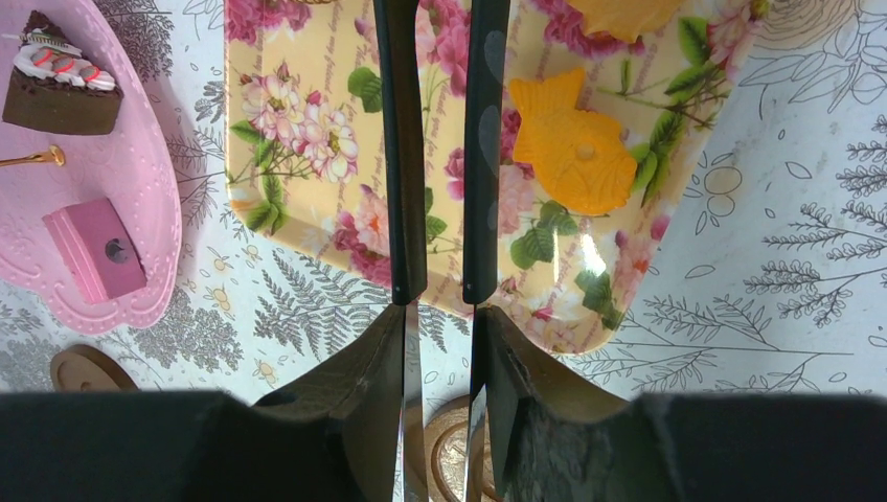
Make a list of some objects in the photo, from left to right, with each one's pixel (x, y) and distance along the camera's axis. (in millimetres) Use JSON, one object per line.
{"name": "chocolate cake slice", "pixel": [53, 89], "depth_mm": 239}
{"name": "gold fork", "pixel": [54, 154], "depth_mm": 302}
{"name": "round wooden coaster", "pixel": [77, 367], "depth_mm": 396}
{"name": "pink cake slice", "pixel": [91, 240], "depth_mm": 289}
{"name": "pink plate", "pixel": [132, 165], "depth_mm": 285}
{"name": "floral tray", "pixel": [305, 165], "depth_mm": 237}
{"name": "round wooden coaster", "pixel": [446, 434], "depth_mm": 263}
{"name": "orange fish-shaped pastry", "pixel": [580, 158], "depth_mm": 171}

